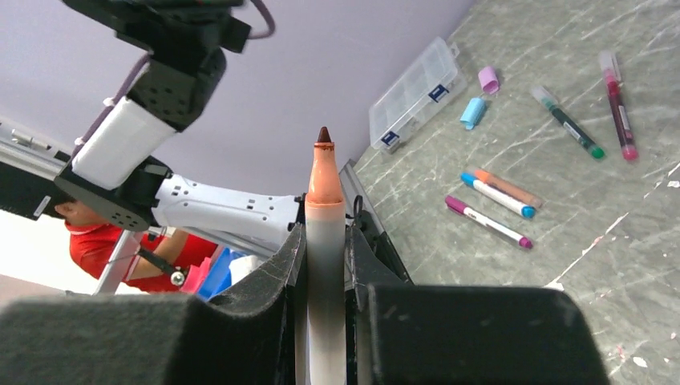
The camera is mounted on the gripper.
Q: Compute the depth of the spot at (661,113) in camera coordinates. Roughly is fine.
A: About 31cm
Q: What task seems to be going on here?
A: A robot seems to be handling markers, perhaps to put their caps back on.
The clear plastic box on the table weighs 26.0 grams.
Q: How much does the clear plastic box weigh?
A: 26.0 grams
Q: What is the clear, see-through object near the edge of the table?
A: It is a clear plastic box.
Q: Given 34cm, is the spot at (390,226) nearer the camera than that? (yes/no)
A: No
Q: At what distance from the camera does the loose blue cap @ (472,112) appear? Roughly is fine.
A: About 50cm
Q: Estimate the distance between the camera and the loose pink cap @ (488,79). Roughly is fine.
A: About 50cm
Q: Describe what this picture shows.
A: A gripper holds a marker with its tip exposed beside a grey marbled table scattered with colourful markers, loose caps and a clear plastic box, with a robot arm and a person in red in the background.
